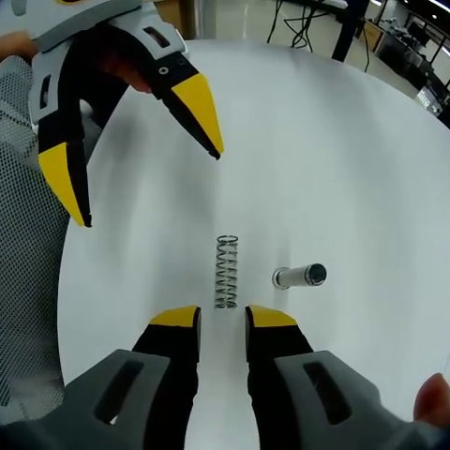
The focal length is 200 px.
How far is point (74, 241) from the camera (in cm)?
15.2
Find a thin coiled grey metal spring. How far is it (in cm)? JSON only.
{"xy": [227, 270], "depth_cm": 14.1}
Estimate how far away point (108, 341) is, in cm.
12.4
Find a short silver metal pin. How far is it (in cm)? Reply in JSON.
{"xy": [301, 276], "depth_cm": 9.2}
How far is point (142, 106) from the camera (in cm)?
20.3
